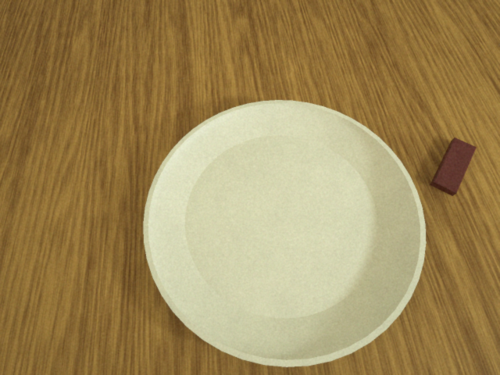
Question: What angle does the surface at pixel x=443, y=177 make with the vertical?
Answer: 90 degrees

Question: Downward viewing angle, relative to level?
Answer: 64 degrees

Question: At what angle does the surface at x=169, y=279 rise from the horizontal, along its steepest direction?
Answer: 37 degrees

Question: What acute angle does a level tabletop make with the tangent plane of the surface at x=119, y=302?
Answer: 0 degrees

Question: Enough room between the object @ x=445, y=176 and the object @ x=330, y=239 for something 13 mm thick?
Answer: yep

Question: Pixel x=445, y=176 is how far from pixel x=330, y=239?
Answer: 121 mm

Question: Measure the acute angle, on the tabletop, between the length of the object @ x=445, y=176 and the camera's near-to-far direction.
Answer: 38 degrees

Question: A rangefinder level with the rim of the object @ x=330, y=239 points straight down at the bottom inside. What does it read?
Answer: 16 mm

